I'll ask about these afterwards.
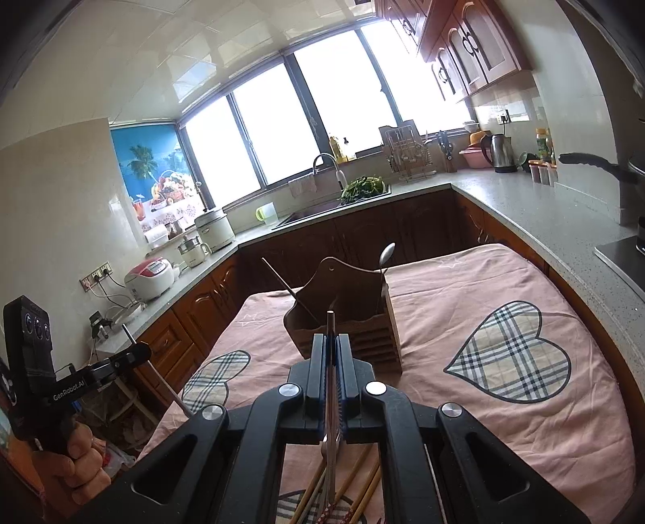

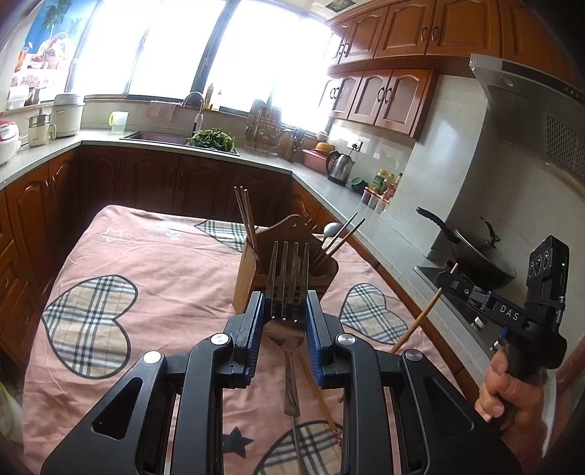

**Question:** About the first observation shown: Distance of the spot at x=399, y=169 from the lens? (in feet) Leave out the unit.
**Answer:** 5.0

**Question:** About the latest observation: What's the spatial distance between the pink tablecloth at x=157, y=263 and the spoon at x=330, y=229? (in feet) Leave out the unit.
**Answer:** 1.1

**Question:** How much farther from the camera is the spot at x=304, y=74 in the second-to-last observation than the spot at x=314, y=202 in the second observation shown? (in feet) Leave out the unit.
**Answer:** 1.6

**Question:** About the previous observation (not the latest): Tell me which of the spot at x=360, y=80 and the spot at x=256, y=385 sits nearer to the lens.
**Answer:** spot at x=256, y=385

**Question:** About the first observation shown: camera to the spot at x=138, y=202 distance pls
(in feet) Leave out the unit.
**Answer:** 5.0

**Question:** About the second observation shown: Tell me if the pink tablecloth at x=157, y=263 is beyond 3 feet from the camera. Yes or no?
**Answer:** No

